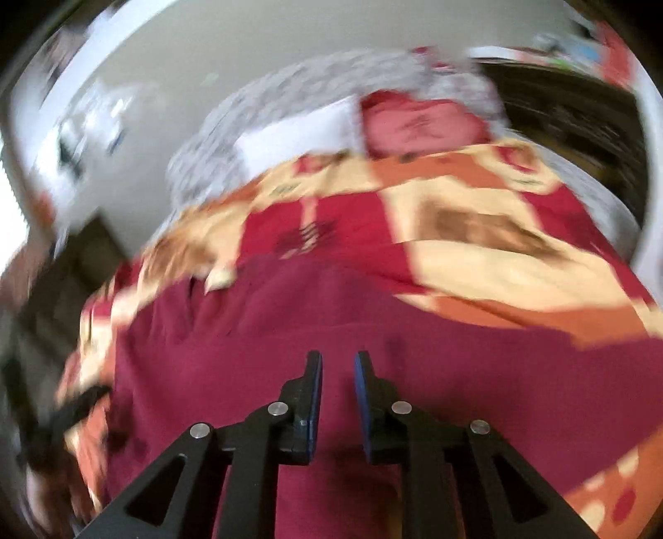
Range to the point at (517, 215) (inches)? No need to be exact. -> 11 inches
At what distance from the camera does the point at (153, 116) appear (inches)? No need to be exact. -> 32 inches
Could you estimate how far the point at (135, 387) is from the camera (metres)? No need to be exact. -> 0.23 metres
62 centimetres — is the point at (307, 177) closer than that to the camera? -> yep
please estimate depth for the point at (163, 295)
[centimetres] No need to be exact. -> 29 centimetres
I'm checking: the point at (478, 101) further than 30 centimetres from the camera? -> yep
